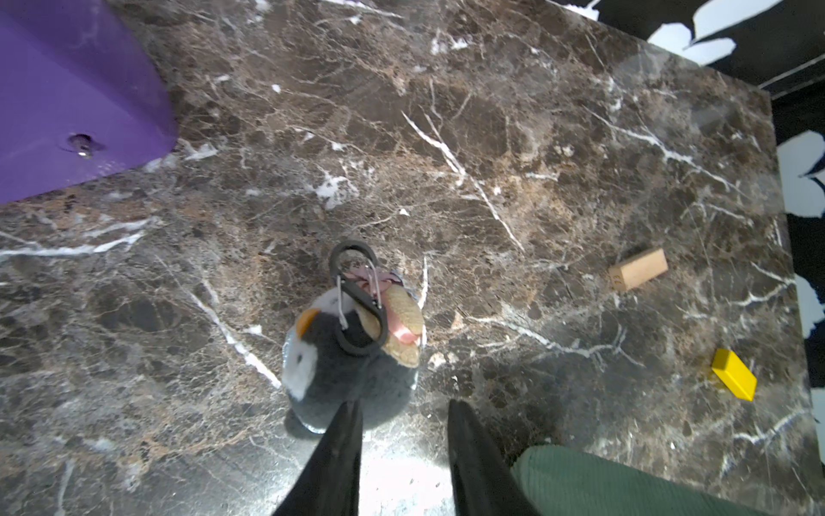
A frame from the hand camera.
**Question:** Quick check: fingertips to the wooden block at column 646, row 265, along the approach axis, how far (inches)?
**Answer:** 8.5 in.

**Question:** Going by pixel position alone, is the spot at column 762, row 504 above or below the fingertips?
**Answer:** Below.

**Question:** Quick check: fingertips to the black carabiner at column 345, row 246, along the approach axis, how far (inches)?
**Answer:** 5.5 in.

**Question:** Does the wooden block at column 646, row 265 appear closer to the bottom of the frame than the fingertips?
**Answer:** Nope.

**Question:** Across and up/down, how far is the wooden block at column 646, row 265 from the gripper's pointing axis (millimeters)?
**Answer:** Right: 269 mm, down: 72 mm.

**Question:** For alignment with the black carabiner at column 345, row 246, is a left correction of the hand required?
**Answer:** Yep.

